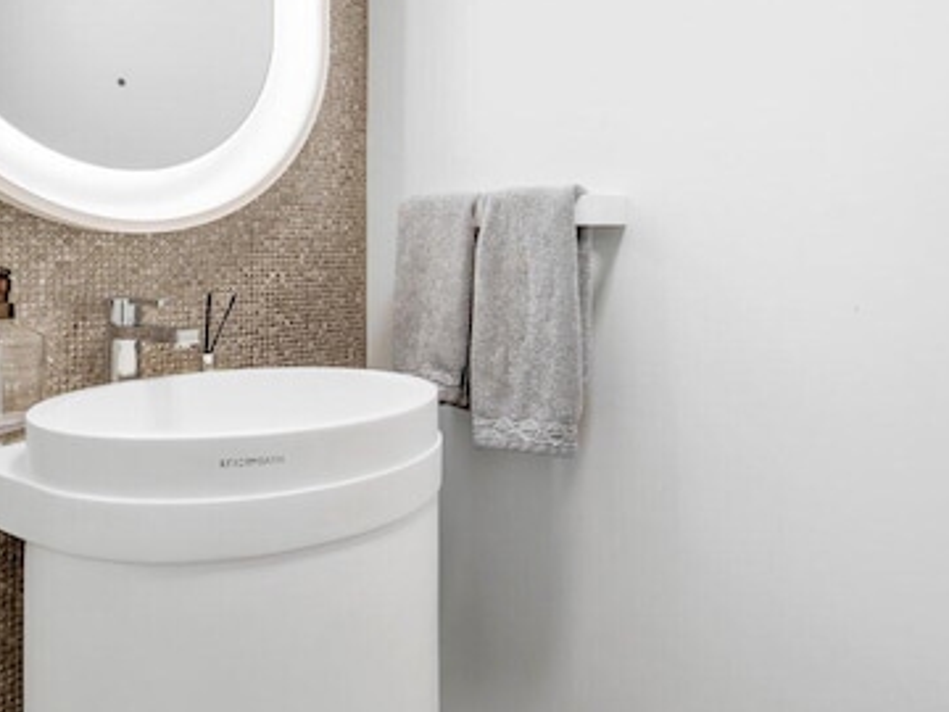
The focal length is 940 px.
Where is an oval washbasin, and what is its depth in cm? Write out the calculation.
Pixel: (233, 433)
Edges: (27, 449), (433, 417)
Span in pixels = sqrt((433 - 27)^2 + (449 - 417)^2) = 407 px
Physical span ≈ 39.4 cm
Distance = focal length * physical span / span in pixels = 940 * 39.4 / 407 = 91.0 cm
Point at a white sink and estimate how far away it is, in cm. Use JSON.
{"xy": [201, 465], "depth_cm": 84.3}
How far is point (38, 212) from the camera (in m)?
1.099
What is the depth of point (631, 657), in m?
1.233
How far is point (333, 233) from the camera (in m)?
1.477
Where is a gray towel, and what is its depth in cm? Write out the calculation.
Pixel: (531, 323)
Edges: (525, 449), (536, 191)
Span in pixels = sqrt((536 - 525)^2 + (449 - 191)^2) = 258 px
Physical span ≈ 33.3 cm
Distance = focal length * physical span / span in pixels = 940 * 33.3 / 258 = 121.3 cm
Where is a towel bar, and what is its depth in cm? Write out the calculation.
Pixel: (599, 212)
Edges: (478, 220), (628, 209)
Span in pixels = sqrt((628 - 478)^2 + (220 - 209)^2) = 150 px
Physical span ≈ 19.3 cm
Distance = focal length * physical span / span in pixels = 940 * 19.3 / 150 = 120.9 cm
